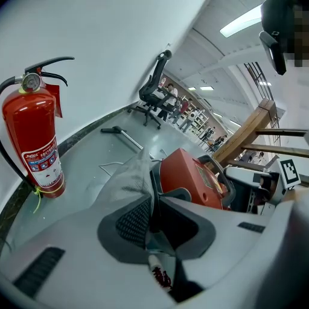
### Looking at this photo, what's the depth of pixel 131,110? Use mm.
1433 millimeters.

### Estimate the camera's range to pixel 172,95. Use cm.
114.6 centimeters.

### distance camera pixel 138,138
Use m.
1.015 meters.

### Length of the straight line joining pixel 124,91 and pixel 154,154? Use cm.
78.7 centimeters.

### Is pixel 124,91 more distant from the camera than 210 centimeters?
No.

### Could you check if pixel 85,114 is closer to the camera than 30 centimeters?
No.

